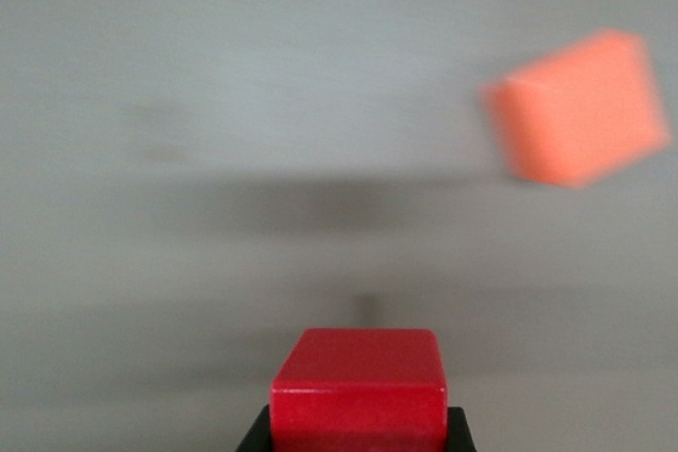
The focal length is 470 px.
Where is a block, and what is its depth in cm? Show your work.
Position in the image: (357, 394)
Endpoints: (272, 433), (445, 433)
Apparent size = 445 - 272 = 173 px
Real size ≈ 5.0 cm
Distance from the camera = focal length * real size / apparent size = 470 * 5.0 / 173 = 13.6 cm
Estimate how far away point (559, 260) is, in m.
0.259
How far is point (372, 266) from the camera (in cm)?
24.8
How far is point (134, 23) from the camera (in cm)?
20.7
